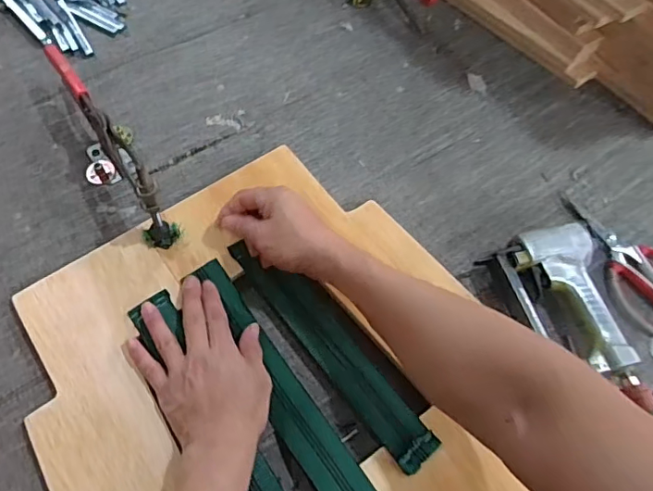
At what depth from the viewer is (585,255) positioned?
2.038ft

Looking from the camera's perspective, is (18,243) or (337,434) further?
(18,243)

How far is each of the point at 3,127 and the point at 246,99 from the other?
32.4 centimetres

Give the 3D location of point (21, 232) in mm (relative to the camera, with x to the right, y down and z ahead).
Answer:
(-363, -16, 607)

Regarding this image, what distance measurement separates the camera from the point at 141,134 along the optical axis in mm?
689

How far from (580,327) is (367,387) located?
238 mm

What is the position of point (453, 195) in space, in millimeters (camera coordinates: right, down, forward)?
(160, -63, 697)

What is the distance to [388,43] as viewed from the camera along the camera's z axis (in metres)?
0.803

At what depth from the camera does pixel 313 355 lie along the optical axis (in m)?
0.573

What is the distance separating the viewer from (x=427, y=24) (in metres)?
0.819

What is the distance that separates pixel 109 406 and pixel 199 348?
0.107 meters

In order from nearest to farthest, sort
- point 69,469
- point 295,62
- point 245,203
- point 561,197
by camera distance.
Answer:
point 69,469 → point 245,203 → point 561,197 → point 295,62

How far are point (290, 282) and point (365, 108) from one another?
0.284 meters

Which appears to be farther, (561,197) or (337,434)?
(561,197)

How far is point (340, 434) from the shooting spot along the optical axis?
0.547 meters

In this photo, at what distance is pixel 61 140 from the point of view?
67.0cm

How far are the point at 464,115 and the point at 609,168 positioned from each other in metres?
0.192

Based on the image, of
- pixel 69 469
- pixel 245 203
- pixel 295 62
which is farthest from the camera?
pixel 295 62

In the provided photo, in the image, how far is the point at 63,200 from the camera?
63.0 centimetres

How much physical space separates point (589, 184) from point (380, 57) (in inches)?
12.99

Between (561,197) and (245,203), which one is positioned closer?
(245,203)

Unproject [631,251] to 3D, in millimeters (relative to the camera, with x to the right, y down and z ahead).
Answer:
(354, 7, 661)

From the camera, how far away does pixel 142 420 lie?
0.518m
